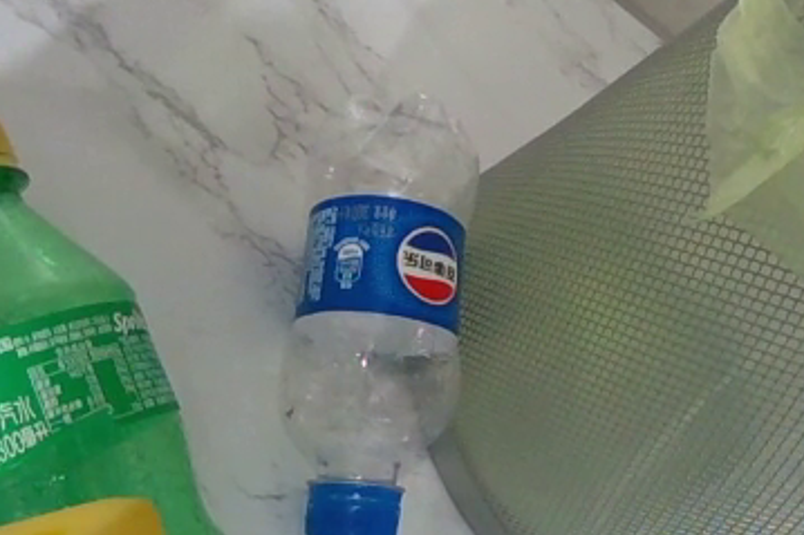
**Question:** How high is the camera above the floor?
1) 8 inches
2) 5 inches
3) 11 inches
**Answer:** 3) 11 inches

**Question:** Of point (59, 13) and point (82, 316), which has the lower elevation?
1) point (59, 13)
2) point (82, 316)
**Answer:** 1) point (59, 13)

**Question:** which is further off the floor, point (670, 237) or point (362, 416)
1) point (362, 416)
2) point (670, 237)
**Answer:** 2) point (670, 237)

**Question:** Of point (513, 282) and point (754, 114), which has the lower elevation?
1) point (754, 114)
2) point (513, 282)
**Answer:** 2) point (513, 282)

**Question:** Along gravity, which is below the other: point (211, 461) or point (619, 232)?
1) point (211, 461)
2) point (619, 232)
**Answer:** 1) point (211, 461)

